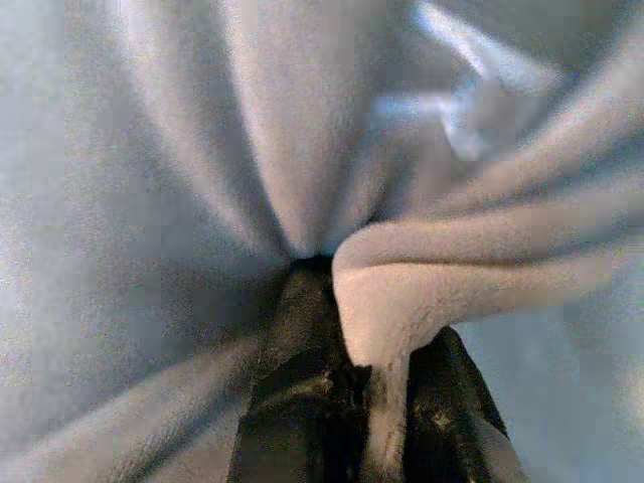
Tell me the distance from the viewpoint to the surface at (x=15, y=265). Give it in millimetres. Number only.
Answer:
67
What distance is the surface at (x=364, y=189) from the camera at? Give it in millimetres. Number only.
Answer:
70
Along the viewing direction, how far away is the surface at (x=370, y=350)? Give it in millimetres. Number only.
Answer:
59
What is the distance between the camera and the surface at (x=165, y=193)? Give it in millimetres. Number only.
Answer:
68
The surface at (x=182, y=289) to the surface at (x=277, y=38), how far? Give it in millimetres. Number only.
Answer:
47
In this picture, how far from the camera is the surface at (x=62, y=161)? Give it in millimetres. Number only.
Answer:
63
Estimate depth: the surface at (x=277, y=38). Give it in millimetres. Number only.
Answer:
59
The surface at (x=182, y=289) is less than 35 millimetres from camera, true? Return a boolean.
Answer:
false
